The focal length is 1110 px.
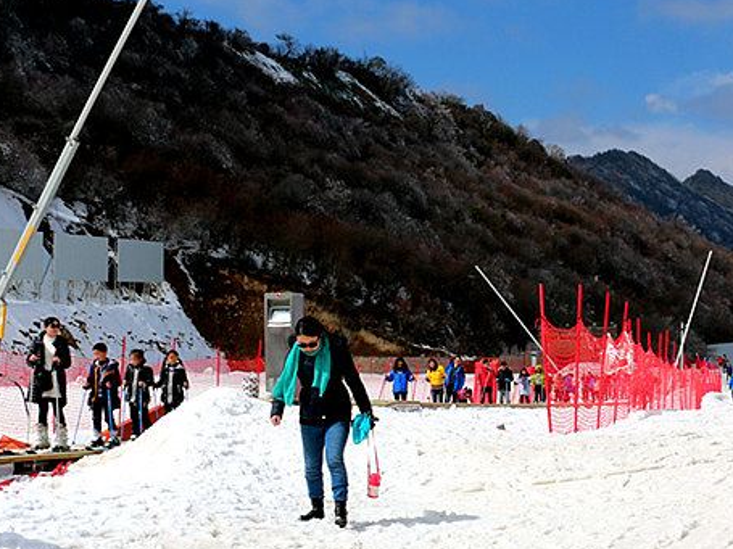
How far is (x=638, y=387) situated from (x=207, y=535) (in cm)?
1704

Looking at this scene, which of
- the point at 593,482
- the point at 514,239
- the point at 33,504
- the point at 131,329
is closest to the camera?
the point at 33,504

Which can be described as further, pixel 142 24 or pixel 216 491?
pixel 142 24

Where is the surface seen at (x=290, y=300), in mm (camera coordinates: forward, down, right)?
(20064, 473, -1339)

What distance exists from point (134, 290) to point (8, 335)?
25.9ft

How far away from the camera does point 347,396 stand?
8886mm

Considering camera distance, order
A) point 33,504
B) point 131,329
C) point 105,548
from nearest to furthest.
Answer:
1. point 105,548
2. point 33,504
3. point 131,329

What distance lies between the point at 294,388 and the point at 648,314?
190 feet

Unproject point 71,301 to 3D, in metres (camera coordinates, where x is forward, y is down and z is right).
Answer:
(40.40, 1.01, -10.42)

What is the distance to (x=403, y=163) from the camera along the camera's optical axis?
7364cm

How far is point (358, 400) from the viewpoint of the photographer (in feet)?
29.1

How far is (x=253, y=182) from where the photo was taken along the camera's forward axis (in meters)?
56.6

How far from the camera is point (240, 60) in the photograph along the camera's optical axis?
3028 inches

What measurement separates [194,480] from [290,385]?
2370 mm

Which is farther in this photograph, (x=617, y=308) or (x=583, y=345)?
(x=617, y=308)

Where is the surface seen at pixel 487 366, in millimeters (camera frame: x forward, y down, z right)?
(34383, 2878, 3797)

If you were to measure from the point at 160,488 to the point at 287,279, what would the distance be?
131ft

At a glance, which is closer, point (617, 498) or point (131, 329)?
point (617, 498)

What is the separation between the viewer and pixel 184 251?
161ft

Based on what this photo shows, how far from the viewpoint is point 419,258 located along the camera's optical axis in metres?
54.9

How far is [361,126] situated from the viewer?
77111 mm

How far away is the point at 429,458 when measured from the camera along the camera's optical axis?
43.3 feet

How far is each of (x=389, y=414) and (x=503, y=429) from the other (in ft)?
6.25
